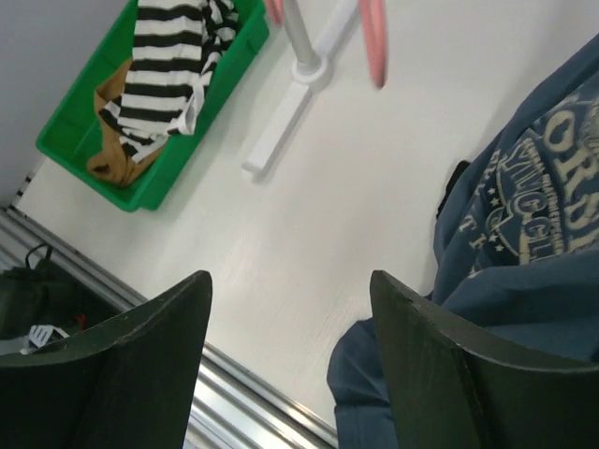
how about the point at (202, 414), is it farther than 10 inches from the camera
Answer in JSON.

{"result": true}

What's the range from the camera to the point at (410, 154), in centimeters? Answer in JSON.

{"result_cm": 47.7}

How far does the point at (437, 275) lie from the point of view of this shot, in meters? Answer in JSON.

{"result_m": 0.386}

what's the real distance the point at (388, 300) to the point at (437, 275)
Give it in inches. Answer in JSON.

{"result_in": 11.5}

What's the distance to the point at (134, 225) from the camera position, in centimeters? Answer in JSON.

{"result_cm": 57.3}

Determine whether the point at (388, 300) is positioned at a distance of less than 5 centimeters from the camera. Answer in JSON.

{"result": false}

